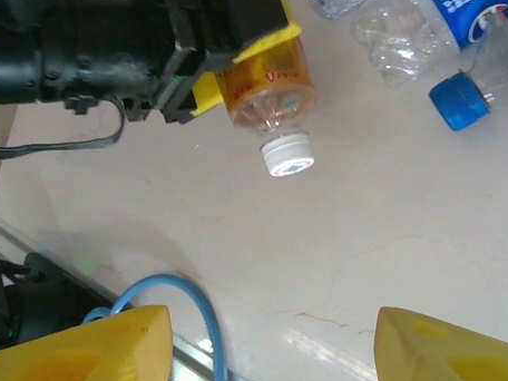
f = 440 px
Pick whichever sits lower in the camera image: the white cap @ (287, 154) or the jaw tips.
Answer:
the jaw tips
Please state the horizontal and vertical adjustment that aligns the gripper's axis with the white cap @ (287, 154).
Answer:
right by 0.9cm; down by 3.8cm
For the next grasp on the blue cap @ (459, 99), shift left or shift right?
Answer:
right
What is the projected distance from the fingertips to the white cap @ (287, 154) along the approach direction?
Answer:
17.5cm
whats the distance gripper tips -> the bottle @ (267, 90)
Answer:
18.6cm
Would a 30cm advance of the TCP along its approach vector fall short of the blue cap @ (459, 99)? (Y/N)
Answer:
N
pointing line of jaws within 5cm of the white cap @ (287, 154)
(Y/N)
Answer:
Y
